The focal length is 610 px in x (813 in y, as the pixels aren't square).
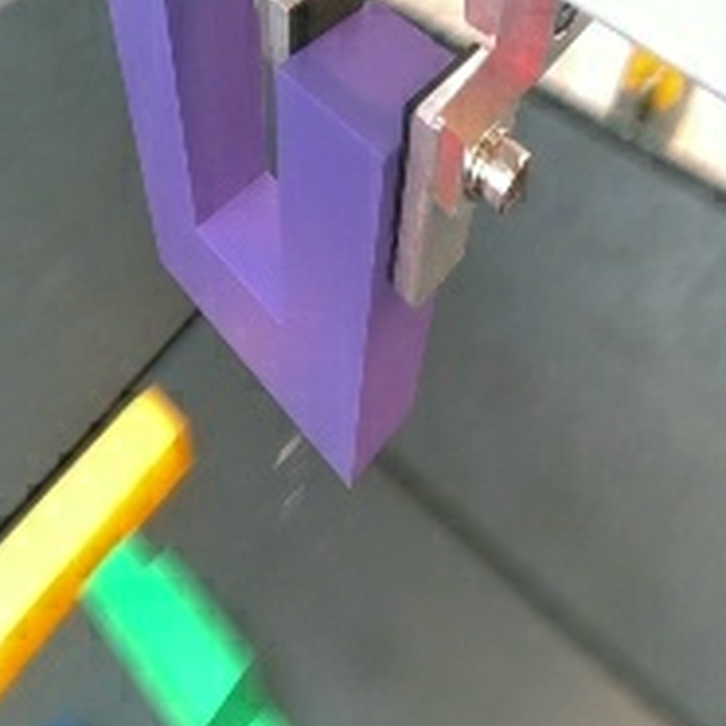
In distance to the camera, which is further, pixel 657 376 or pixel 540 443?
pixel 540 443

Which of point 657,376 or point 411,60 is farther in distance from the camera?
point 657,376

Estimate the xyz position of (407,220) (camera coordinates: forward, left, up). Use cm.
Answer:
(13.3, -1.0, 2.3)

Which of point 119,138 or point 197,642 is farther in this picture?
point 119,138

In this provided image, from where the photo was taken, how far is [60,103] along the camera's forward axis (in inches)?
16.08

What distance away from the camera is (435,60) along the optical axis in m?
0.138

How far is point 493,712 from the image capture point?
1.191 ft

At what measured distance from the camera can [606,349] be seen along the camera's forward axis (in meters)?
0.366

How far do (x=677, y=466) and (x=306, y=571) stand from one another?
0.225m

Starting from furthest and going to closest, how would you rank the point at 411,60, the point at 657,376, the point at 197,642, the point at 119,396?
the point at 119,396 > the point at 657,376 > the point at 197,642 > the point at 411,60

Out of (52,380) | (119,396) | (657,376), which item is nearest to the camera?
(657,376)

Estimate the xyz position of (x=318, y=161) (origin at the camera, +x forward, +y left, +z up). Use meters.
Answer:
(0.138, 0.010, 0.034)

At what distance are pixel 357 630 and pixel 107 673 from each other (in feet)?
0.497

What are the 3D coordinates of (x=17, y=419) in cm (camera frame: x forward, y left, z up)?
(40.0, 23.3, -2.9)

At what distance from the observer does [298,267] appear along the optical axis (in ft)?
0.539

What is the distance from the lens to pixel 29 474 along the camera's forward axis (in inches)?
15.94

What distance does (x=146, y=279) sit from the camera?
1.494 ft

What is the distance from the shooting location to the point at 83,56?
41.7cm

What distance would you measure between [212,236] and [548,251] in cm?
23.6

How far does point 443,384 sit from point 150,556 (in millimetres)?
210

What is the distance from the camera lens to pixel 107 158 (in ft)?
1.416

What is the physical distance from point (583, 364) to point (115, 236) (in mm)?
329

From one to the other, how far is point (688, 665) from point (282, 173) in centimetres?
33.1
